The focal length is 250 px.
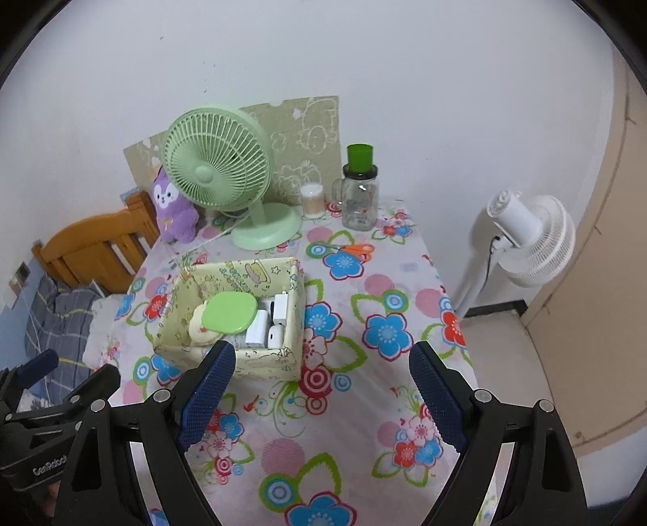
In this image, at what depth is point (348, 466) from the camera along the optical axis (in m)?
0.244

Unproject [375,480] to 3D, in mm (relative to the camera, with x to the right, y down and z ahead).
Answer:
(66, 251, 227)

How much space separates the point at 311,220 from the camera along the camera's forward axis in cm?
59.5

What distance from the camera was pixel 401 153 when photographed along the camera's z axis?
556 millimetres

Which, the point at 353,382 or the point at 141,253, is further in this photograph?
the point at 141,253

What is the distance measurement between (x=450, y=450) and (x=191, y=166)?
0.577 m

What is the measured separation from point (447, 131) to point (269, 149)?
1.509 feet

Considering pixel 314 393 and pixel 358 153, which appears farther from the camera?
pixel 358 153

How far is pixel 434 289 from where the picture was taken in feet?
1.387

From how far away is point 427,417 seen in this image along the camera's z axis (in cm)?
27.7

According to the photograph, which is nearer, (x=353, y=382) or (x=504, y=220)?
(x=353, y=382)

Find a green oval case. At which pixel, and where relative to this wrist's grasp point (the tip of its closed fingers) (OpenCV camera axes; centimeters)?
(230, 310), offset (-13.8, 1.4, 22.5)

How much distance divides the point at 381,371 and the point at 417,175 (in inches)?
20.41

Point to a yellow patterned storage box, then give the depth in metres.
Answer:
[259,357], 0.266 metres

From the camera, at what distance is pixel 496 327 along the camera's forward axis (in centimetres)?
111.3

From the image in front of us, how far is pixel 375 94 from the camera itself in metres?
0.446

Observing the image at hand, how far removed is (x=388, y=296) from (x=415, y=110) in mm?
447

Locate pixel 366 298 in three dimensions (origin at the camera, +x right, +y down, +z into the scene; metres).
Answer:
(0.077, 0.036, 0.423)

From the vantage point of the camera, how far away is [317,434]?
0.278m
